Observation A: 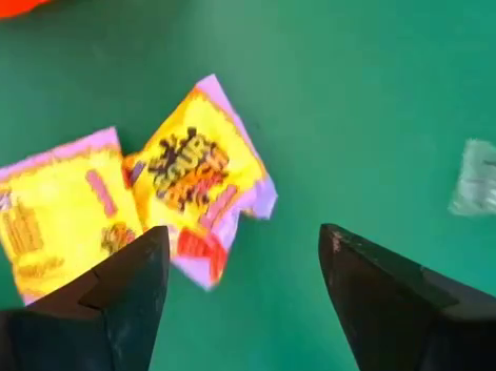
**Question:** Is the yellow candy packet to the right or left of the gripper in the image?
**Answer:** Left

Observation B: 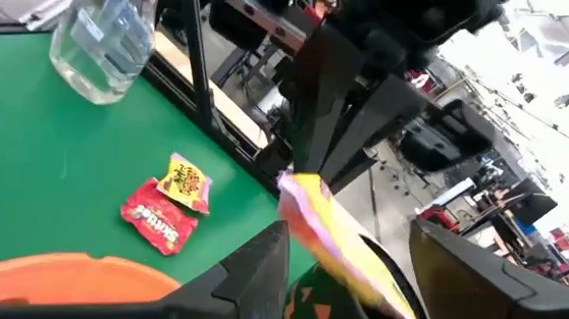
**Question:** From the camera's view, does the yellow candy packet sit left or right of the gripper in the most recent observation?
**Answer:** Left

